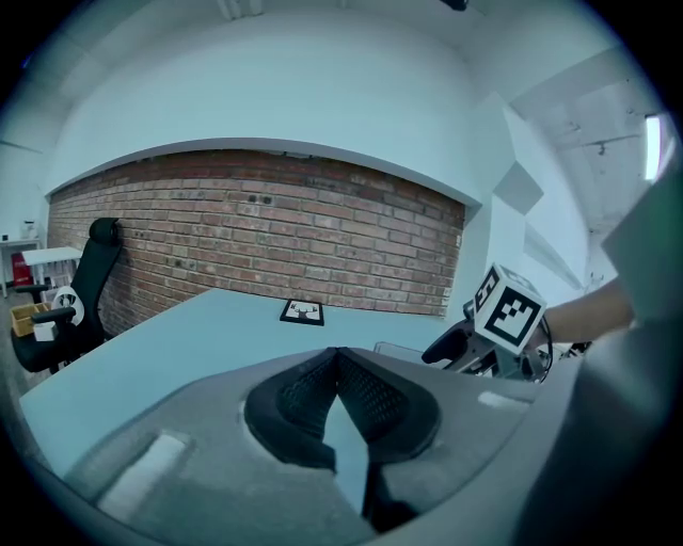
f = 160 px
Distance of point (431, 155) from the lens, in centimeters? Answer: 57.9 centimeters
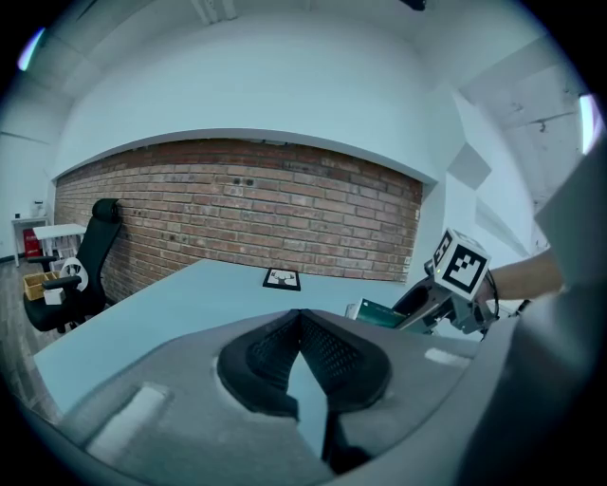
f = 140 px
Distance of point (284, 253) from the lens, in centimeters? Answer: 74.7 centimeters
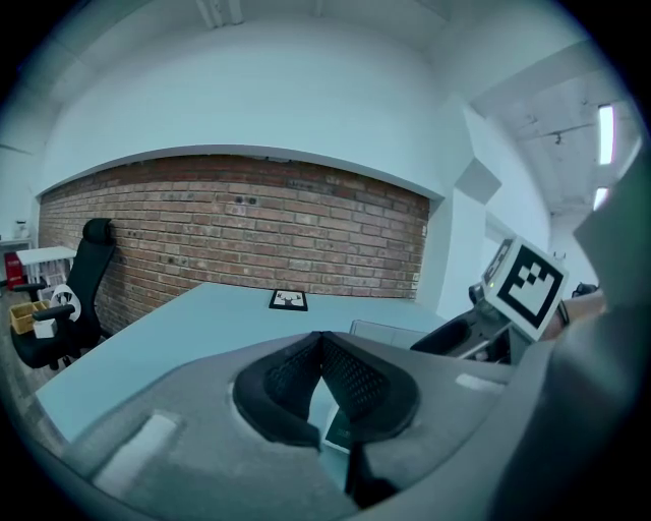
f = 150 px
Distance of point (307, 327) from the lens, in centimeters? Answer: 47.8 centimeters
